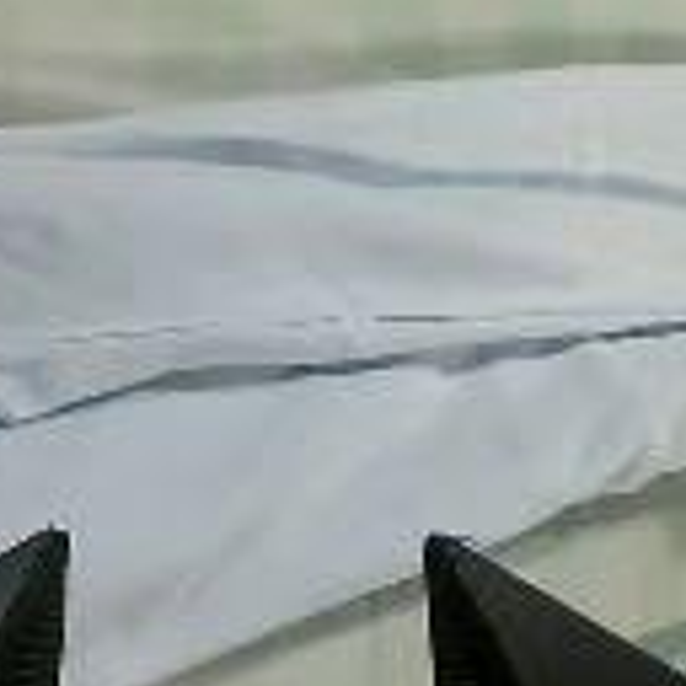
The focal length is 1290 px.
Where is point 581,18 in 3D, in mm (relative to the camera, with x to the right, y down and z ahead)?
(82, -111, 451)

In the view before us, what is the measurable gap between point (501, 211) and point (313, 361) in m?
0.10

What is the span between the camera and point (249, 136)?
329mm

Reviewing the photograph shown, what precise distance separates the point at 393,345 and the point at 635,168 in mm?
154

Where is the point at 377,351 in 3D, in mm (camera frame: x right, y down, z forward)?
(10, 2, 361)

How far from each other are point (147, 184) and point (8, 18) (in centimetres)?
4.9

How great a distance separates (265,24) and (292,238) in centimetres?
5.6

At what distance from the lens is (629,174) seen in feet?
1.54

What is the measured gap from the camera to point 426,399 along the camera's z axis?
0.38 m

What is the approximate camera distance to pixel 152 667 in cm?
29.6

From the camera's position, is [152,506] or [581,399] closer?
[152,506]

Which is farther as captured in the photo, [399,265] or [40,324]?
[399,265]

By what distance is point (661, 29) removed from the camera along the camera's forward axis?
49.4 centimetres

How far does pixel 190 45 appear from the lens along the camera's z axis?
1.034ft

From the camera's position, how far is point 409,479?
1.214 ft

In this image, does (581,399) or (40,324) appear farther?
(581,399)

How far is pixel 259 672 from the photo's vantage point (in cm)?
32.2

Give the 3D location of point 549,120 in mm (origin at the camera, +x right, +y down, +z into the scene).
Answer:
(68, -73, 432)

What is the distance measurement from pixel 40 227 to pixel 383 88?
12.8 centimetres

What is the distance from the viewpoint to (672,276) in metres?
0.49

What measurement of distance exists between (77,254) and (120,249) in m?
0.01
